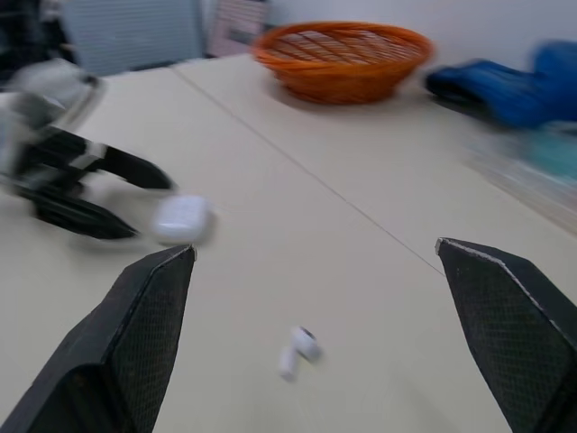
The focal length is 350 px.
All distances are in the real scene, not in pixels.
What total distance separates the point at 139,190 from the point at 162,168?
47 mm

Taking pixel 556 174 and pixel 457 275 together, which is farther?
pixel 556 174

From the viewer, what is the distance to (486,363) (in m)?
0.078

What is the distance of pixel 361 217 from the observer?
336mm

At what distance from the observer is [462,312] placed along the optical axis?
0.090 metres

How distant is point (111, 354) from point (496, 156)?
47.9 cm

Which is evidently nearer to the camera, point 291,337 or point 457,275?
point 457,275

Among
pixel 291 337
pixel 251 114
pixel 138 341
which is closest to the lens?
pixel 138 341

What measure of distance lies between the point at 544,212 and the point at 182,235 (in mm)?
354

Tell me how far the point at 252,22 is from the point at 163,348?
118.6cm

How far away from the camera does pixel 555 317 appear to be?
2.38 inches

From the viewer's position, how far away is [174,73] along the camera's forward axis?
2.218ft

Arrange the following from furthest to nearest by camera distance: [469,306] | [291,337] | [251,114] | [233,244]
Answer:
[251,114] > [233,244] > [291,337] > [469,306]

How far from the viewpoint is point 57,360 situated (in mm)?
57

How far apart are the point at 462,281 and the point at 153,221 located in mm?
285

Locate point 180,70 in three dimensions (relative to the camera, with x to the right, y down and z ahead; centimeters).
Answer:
(-21.7, -28.7, 69.0)

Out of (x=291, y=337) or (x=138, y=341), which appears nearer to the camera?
(x=138, y=341)

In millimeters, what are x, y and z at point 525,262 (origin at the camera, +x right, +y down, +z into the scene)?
(50, 10, 74)

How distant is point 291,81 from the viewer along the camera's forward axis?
0.548m

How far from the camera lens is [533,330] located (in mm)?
64

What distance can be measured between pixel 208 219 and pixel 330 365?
174 millimetres

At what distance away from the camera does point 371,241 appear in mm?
310

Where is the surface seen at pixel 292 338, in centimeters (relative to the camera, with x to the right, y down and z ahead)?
(0.1, 8.0, 23.0)
